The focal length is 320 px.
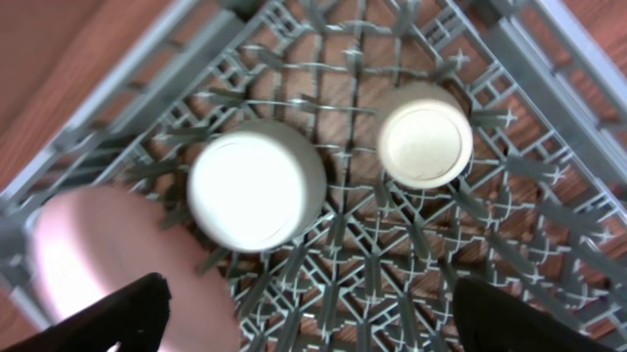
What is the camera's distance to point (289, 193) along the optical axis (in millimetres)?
249

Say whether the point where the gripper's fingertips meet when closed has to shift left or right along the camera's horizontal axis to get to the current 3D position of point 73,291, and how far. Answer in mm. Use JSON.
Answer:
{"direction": "left", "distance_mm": 122}

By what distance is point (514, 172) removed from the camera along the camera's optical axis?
0.287 meters

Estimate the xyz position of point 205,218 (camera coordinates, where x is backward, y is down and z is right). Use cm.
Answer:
(-26.1, 3.6, -8.7)

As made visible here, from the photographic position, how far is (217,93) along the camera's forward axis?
0.991ft

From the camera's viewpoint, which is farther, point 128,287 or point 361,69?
point 361,69

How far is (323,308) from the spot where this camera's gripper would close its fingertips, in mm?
246

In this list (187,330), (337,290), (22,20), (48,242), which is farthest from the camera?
(22,20)

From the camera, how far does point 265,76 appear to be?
0.330 metres

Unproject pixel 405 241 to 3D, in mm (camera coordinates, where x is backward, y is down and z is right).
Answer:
(-322, 67, 96)

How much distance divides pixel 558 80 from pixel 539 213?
0.412ft

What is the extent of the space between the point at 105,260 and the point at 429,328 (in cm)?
30.2

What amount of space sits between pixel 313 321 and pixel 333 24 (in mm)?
311

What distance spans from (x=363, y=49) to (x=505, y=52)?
0.122 metres

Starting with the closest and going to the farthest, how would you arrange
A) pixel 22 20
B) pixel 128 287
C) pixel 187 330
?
pixel 128 287
pixel 187 330
pixel 22 20

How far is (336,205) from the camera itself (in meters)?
0.329

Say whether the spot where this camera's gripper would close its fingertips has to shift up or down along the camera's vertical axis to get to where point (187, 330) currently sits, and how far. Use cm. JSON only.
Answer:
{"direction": "down", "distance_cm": 7.0}

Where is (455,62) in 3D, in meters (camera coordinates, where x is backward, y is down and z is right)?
(-0.281, -0.100, 0.128)

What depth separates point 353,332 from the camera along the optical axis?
1.131 feet

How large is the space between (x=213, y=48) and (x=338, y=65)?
123 mm

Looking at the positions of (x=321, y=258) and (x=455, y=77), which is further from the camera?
(x=321, y=258)

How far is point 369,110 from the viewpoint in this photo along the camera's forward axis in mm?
311

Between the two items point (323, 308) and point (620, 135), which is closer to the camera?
point (620, 135)

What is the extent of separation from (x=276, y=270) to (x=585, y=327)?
1.001 ft

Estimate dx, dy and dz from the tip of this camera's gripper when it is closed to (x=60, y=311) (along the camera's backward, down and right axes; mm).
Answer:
(-64, 34, -126)

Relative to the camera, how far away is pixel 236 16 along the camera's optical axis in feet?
0.970

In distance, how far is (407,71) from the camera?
301 mm
